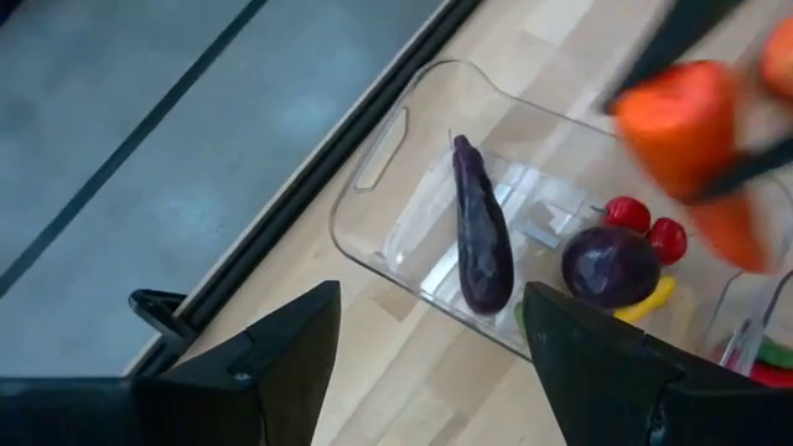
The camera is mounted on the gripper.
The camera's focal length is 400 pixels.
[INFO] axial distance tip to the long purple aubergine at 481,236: 20.3 cm
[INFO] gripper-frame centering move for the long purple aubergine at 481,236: 5.4 cm right / 6.1 cm down
